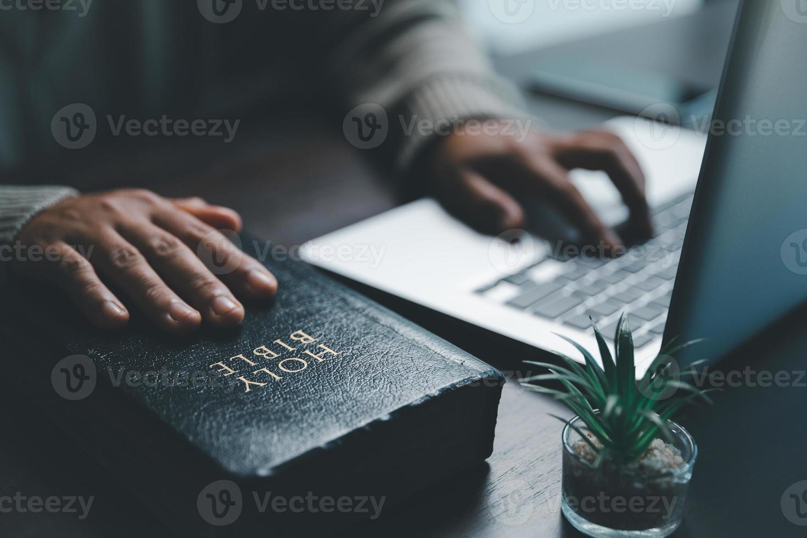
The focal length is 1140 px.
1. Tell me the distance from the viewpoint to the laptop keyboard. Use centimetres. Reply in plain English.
The camera is 67.4 cm from the laptop keyboard.
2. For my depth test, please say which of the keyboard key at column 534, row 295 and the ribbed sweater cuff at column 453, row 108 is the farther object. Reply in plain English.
Farther: the ribbed sweater cuff
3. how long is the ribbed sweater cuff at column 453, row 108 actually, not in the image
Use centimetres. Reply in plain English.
It's 9.0 cm long.
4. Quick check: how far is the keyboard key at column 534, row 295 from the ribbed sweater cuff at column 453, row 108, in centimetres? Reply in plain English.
About 25.2 cm apart.
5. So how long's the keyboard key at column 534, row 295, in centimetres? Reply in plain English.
Looks like 3.1 cm.
